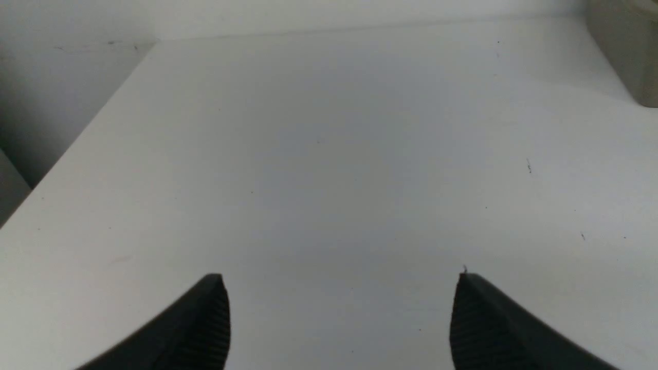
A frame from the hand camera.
range to the spot at pixel (407, 51): 500mm
depth excess of the spot at pixel (299, 121) over the spot at pixel (12, 243): 82mm
measured depth of the spot at pixel (252, 129): 420mm
estimated depth of the spot at pixel (15, 242): 339mm
more distant of the spot at pixel (547, 67) / the spot at pixel (412, 313): The spot at pixel (547, 67)
distance between the spot at pixel (252, 129) and the spot at pixel (15, 242): 201mm
est. distance the spot at pixel (547, 67) to the spot at pixel (407, 51): 140mm
line length the spot at pixel (299, 121) to the spot at pixel (412, 313): 218mm
